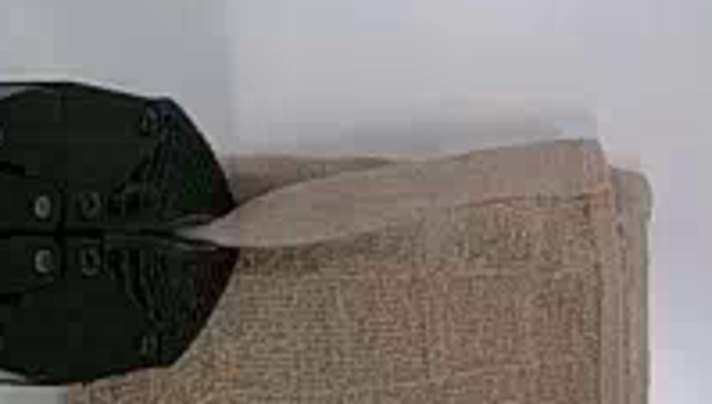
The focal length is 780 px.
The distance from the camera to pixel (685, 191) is 9 inches.
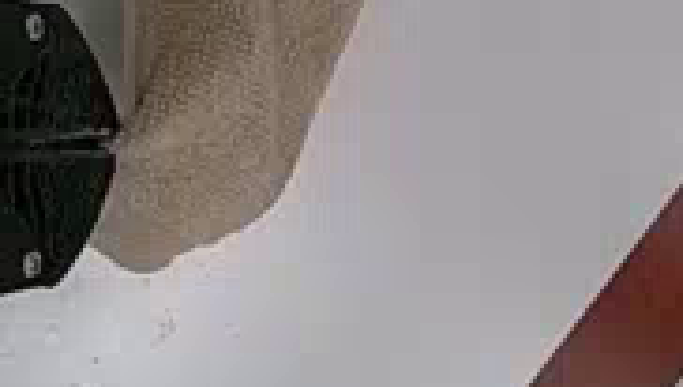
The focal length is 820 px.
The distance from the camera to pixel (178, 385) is 13 inches.
